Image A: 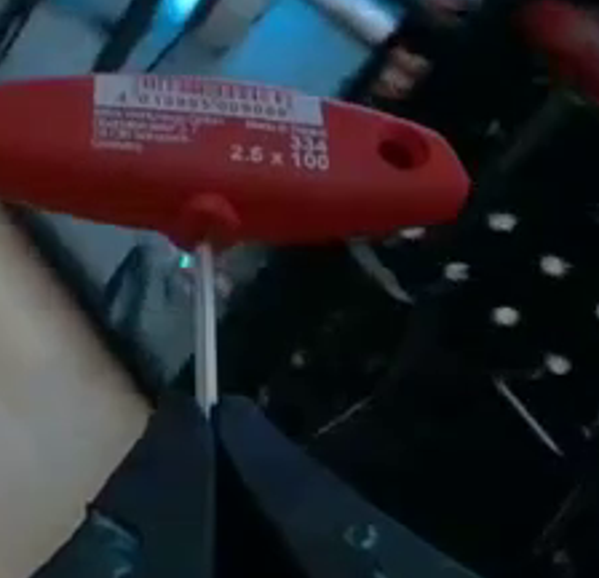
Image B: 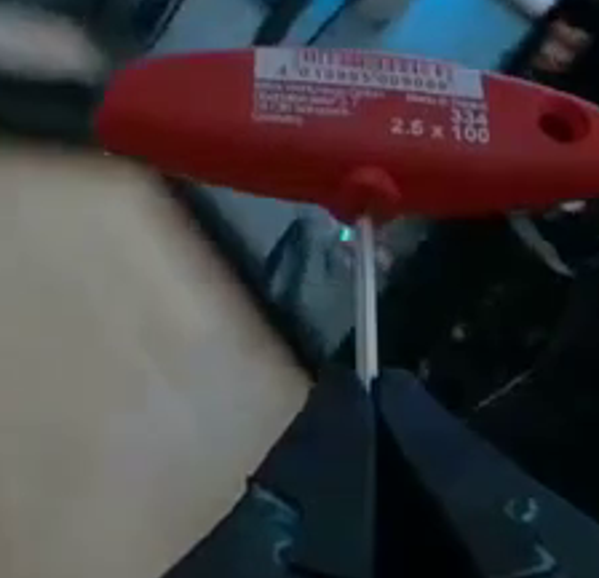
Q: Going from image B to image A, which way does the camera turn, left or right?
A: right
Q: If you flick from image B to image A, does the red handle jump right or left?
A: left
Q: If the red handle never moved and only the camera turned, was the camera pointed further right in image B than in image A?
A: no
